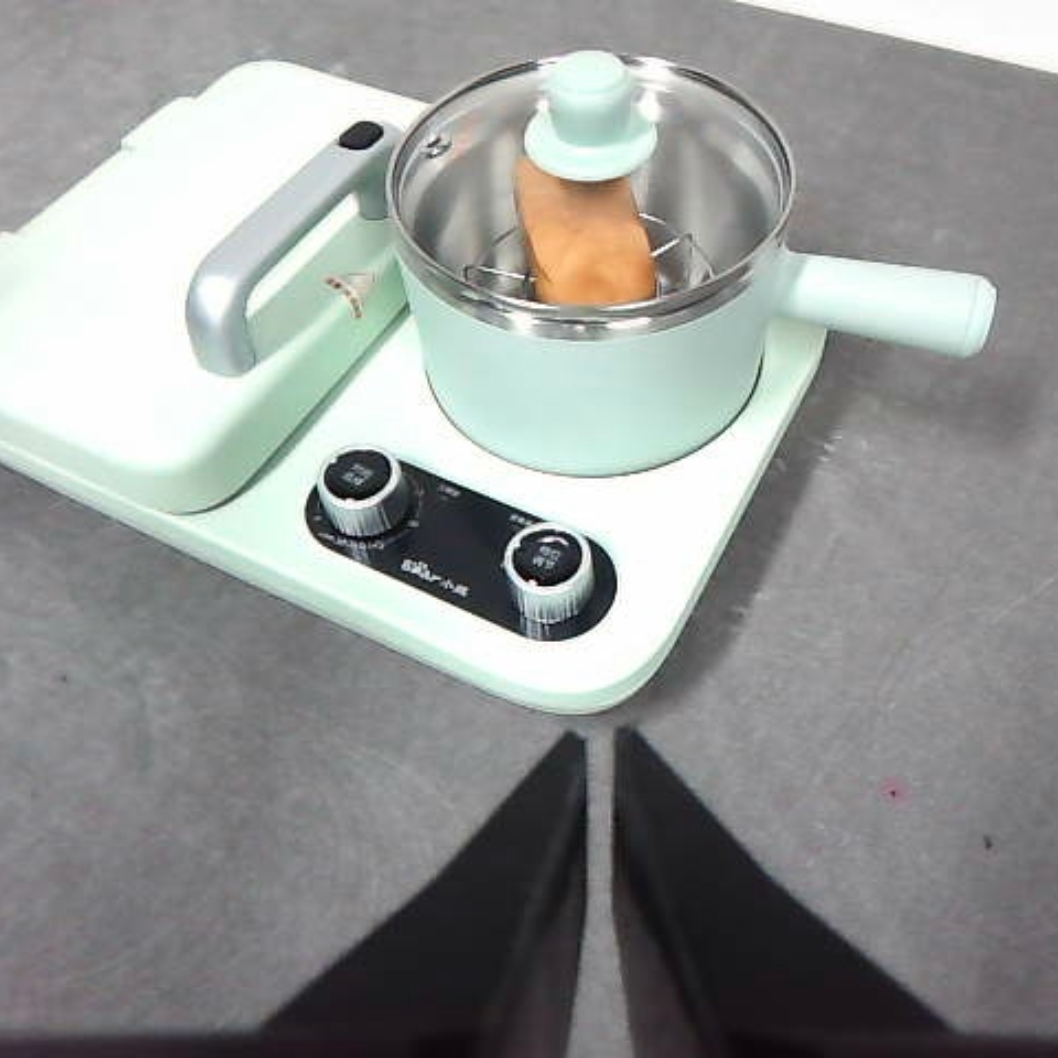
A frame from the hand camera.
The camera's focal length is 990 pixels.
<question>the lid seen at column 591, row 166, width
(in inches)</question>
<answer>That'd be about 4.2 inches.</answer>
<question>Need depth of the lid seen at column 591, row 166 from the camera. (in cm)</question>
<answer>36.2 centimetres from the camera.</answer>
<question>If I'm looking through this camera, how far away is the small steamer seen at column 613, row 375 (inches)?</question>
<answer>14.2 inches from the camera.</answer>
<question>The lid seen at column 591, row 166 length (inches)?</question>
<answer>6.0 inches end to end.</answer>
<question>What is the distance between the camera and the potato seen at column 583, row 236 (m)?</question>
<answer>Roughly 0.381 metres from the viewpoint.</answer>
